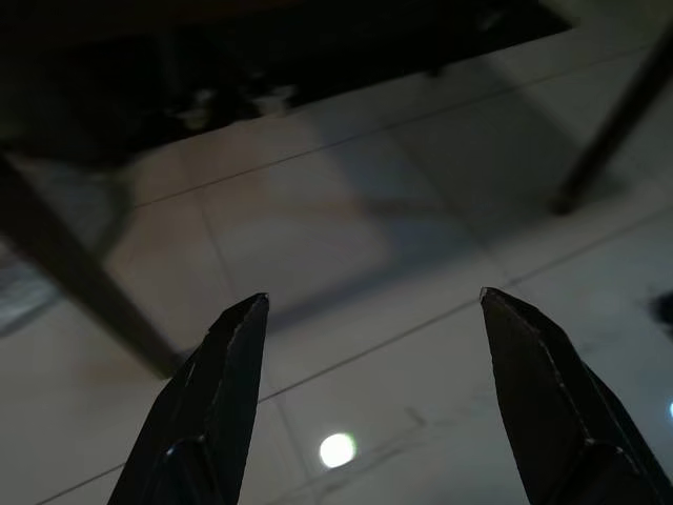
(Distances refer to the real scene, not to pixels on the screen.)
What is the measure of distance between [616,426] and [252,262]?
0.899 metres

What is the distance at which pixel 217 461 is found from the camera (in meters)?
0.073

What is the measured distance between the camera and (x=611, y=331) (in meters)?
0.871

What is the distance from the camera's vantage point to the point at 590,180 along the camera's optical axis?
3.033 feet

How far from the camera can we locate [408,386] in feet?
2.652

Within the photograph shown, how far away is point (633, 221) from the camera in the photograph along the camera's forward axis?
101.5 cm

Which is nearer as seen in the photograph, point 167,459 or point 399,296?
point 167,459

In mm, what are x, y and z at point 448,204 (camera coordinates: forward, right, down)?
(1027, 260, -116)

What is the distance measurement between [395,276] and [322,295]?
0.536 feet

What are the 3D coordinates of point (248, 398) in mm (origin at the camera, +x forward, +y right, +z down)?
(93, -20, 31)

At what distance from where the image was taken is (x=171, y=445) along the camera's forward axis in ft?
0.213

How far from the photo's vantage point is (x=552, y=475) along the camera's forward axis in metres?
0.077

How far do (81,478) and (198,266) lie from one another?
428mm

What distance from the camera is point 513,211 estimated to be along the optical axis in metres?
1.023

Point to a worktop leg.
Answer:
(74,274)

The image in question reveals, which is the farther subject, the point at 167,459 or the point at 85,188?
the point at 85,188

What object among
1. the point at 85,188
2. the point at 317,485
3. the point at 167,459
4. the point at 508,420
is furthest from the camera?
the point at 85,188

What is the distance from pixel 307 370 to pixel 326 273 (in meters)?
0.212
